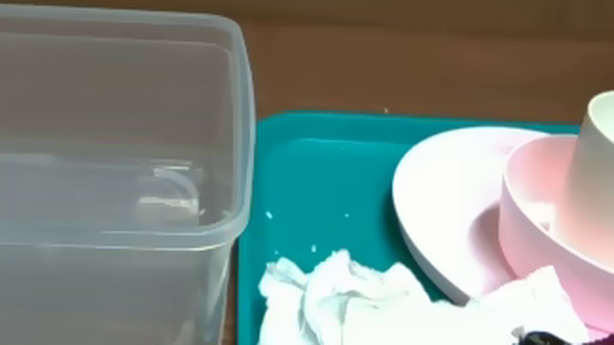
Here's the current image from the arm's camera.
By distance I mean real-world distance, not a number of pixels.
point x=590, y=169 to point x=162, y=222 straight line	0.220 metres
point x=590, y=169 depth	0.317 metres
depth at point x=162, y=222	0.344 metres
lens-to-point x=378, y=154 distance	0.432 metres
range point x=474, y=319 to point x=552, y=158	0.137 metres
